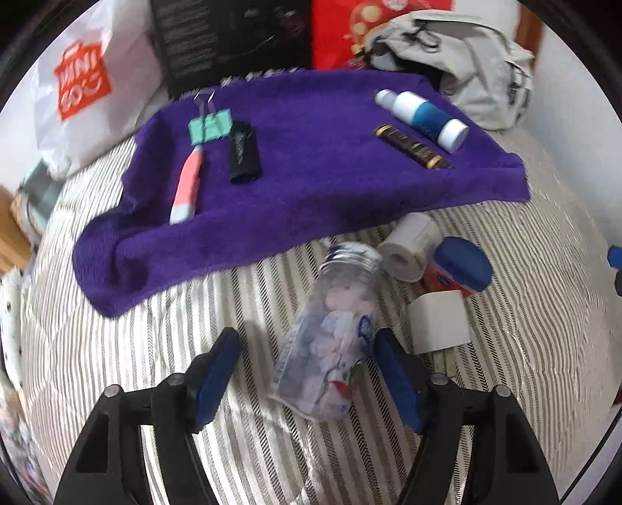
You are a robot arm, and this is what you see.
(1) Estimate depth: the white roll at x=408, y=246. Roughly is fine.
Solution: 11cm.
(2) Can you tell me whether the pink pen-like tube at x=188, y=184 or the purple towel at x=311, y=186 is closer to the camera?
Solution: The purple towel.
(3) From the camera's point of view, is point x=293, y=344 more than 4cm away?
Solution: Yes.
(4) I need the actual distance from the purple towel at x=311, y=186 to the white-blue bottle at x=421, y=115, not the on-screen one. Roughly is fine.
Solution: 16cm.
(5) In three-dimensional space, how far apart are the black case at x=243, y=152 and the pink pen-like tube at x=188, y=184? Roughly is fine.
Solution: 5cm.
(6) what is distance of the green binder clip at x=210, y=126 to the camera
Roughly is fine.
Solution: 19cm.
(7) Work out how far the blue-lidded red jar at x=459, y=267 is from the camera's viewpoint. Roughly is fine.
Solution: 10cm.
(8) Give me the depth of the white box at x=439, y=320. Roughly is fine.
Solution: 10cm.
